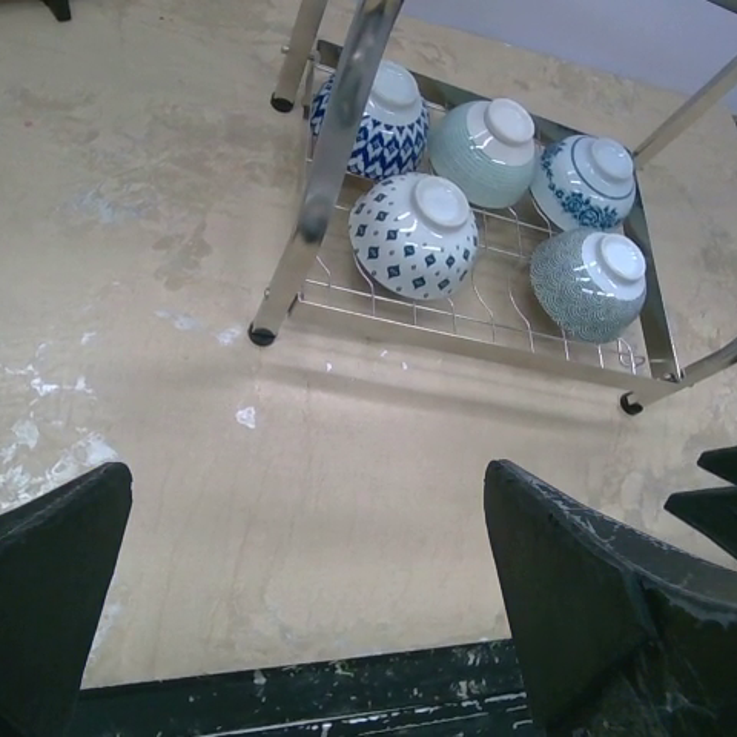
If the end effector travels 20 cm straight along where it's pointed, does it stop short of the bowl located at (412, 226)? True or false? True.
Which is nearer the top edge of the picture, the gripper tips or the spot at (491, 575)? The gripper tips are closer to the top edge than the spot at (491, 575).
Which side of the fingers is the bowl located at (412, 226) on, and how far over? About 7 cm right, I think.
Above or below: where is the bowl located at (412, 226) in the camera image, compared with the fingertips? In the camera image, the bowl located at (412, 226) is above the fingertips.
